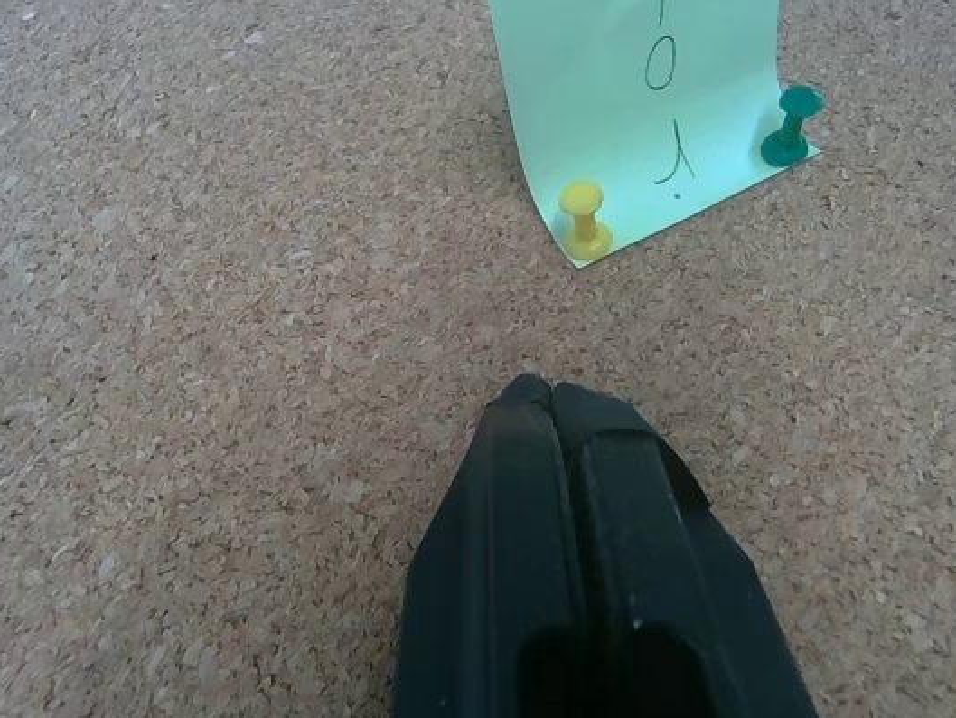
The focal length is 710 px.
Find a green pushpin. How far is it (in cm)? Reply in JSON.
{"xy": [790, 125], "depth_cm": 12.1}
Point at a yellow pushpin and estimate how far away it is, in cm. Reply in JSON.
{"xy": [584, 221], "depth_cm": 11.5}
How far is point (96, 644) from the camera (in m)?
0.096
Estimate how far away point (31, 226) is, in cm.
13.4
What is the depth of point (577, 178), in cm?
13.0
